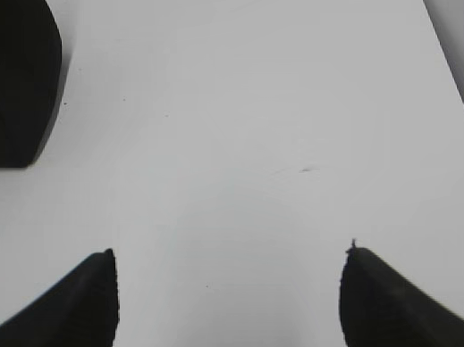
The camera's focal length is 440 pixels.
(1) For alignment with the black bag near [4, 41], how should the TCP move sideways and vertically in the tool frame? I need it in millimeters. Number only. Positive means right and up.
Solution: [-166, 40]
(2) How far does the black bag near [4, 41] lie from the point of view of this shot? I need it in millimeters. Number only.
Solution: 333
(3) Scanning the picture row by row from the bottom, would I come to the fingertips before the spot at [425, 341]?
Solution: no
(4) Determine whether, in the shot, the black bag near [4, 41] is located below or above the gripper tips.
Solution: above
